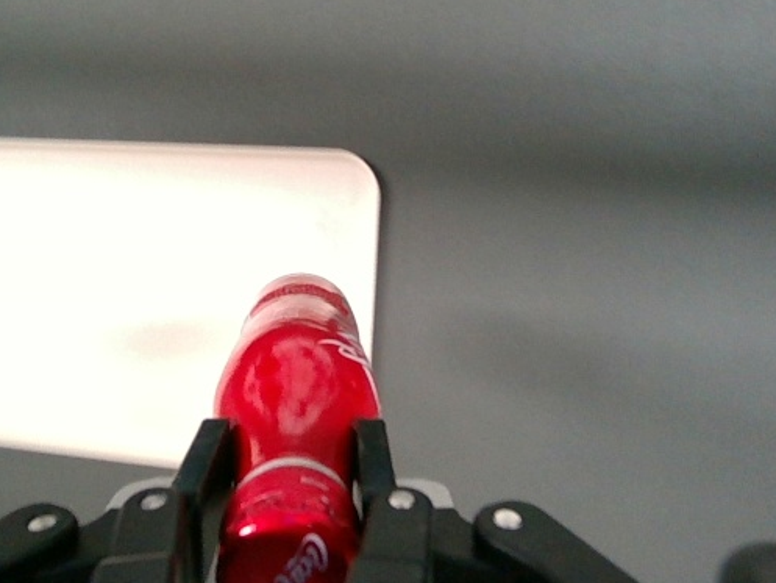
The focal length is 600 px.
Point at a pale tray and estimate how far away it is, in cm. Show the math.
Position in the image: (99, 294)
Endpoints: (153, 466), (165, 144)
Apparent size = sqrt((165 - 153)^2 + (466 - 144)^2) = 322 px
Real size: about 27.2 cm
Distance from the camera = focal length * real size / apparent size = 600 * 27.2 / 322 = 50.7 cm
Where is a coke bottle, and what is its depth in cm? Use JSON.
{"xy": [292, 404], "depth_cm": 14.2}
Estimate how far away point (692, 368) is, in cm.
45.4
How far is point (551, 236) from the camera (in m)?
0.463
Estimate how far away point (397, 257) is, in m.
0.479
